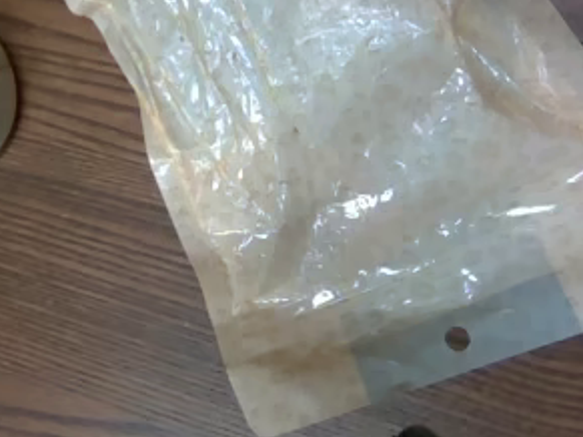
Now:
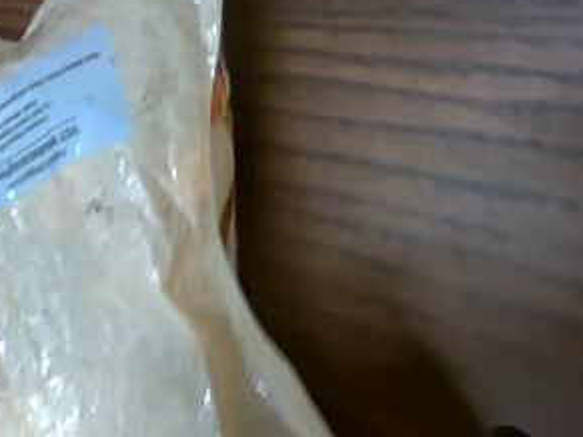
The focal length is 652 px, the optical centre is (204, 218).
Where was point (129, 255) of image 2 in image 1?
out of view
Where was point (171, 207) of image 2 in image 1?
out of view
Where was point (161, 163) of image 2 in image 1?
out of view
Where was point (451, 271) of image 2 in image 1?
out of view
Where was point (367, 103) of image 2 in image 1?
out of view
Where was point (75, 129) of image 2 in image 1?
out of view
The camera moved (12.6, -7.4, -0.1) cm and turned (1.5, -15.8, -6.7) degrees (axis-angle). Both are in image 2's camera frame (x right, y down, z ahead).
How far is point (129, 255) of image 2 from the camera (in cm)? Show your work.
Same point in image 1: out of view, so can't triangulate
Depth by eye ≈ 17.0 cm
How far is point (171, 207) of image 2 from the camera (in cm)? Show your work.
Same point in image 1: out of view, so can't triangulate
Depth by eye ≈ 16.5 cm
